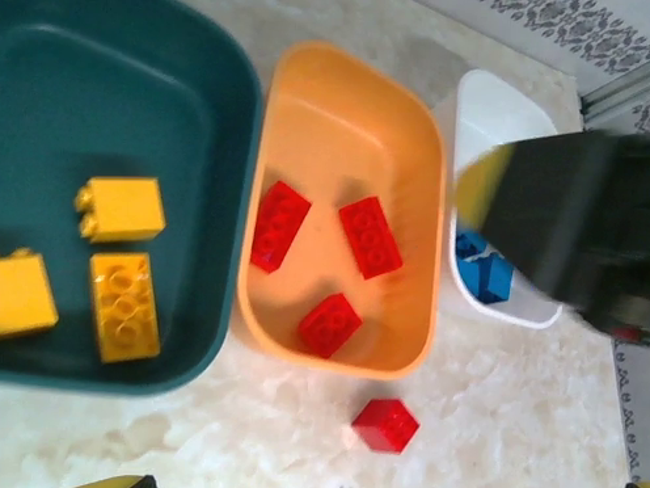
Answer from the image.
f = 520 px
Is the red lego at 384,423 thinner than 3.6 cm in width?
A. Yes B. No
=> B.
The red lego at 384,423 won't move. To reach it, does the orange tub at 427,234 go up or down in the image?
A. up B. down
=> B.
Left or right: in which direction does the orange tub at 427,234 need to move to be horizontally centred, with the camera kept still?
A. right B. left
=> B.
